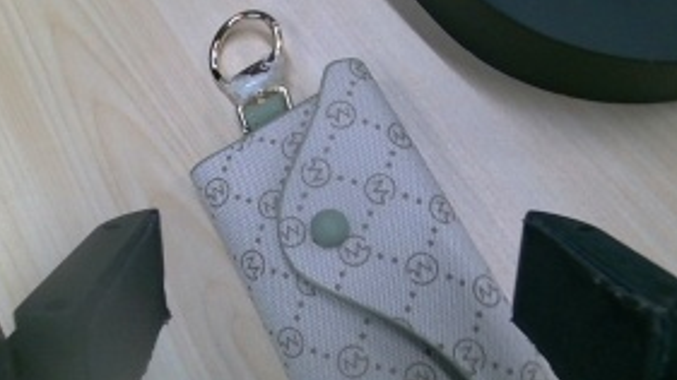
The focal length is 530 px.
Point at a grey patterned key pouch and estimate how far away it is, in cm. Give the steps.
Pixel: (405, 352)
Edges: (261, 316), (460, 217)
Size in the image = √((460 − 261)² + (316 − 217)²) = 222 px
Real size ≈ 6.2 cm
Depth = focal length × real size ÷ size in the image = 530 × 6.2 ÷ 222 = 14.8 cm
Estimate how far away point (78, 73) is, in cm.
19.7
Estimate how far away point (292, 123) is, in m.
0.157
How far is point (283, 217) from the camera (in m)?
0.145
